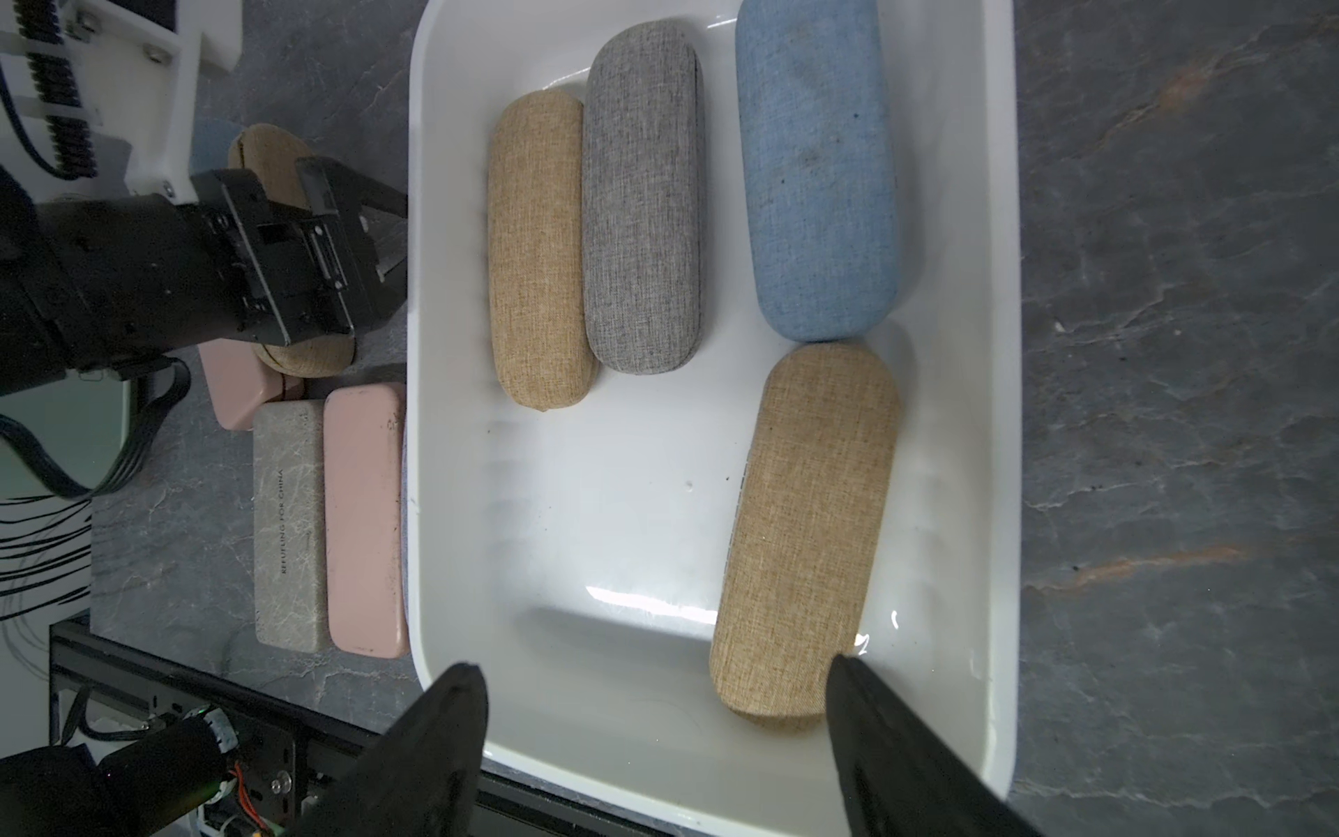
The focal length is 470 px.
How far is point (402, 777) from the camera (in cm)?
6.8
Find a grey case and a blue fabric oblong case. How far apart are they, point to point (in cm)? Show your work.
Grey case: pixel (644, 137), depth ~ 22.0 cm
Blue fabric oblong case: pixel (816, 134), depth ~ 19.5 cm
Offset across the image ~ 7.4 cm
Depth offset = 22.0 - 19.5 = 2.5 cm
Total distance = sqrt(offset across the image**2 + depth offset**2) = sqrt(7.4**2 + 2.5**2) = 7.8 cm
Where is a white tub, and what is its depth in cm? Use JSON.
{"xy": [574, 510], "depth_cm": 27.4}
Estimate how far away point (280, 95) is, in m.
0.381
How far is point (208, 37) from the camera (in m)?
0.186
